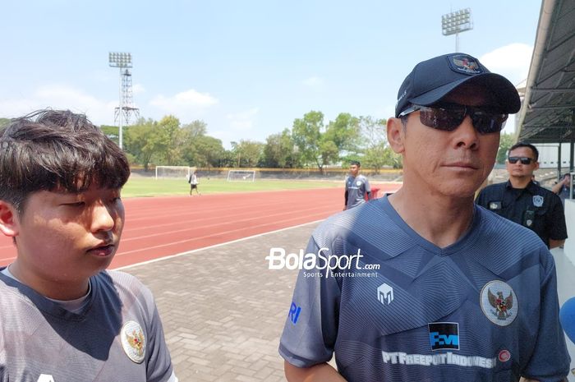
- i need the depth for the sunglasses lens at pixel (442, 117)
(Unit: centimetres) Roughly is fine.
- Its depth is about 100 cm.
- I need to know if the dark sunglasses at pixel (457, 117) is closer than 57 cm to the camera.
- No.
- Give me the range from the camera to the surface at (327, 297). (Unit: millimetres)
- Close to 1026 mm.
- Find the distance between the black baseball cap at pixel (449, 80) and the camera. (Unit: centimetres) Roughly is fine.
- 98 cm from the camera.
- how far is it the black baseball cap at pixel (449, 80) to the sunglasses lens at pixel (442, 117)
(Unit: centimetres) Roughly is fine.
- roughly 6 cm
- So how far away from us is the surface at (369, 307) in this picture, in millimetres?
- Maybe 995 mm.
